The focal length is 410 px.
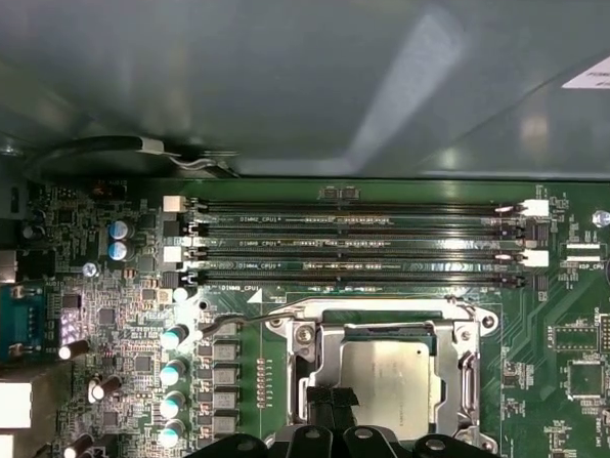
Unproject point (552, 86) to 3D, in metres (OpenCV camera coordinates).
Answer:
(0.049, -0.028, 0.081)

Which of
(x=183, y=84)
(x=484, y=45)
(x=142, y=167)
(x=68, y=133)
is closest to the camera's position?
(x=484, y=45)

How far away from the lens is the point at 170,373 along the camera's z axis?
0.551 ft

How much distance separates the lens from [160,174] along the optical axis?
17.6 centimetres

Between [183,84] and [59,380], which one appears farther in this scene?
[59,380]

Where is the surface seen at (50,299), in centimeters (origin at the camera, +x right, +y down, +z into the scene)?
(-11.3, 3.1, 17.6)

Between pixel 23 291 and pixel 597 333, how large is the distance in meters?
0.255

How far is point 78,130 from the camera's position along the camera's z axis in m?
0.118

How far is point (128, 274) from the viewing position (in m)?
0.176

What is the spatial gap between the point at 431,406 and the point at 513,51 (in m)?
0.149

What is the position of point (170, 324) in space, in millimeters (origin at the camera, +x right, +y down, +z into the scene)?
(-59, 42, 177)

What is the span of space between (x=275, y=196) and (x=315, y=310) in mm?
53

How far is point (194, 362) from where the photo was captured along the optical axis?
0.177 metres

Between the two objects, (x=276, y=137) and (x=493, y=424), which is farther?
(x=493, y=424)

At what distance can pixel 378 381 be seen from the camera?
0.559ft

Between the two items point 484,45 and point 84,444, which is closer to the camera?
point 484,45

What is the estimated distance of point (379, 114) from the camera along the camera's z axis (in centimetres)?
10.4

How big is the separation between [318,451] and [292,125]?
0.086 m

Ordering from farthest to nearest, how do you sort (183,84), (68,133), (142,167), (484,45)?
1. (142,167)
2. (68,133)
3. (183,84)
4. (484,45)

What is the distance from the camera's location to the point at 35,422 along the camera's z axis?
15.0 centimetres

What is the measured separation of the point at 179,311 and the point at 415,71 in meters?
0.142

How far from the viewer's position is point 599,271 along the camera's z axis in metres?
0.182
